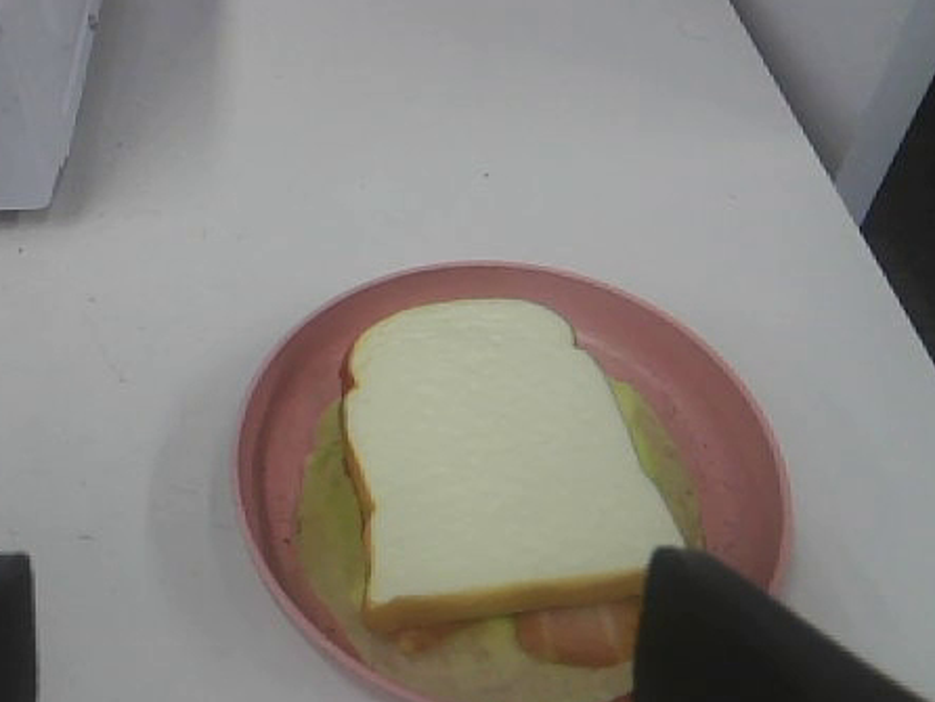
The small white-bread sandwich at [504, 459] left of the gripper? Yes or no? no
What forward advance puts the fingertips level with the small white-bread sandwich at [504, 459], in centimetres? It's 23.3 cm.
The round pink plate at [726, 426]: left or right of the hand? Right.
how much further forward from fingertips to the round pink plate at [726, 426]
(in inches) That'd be 11.1 in.
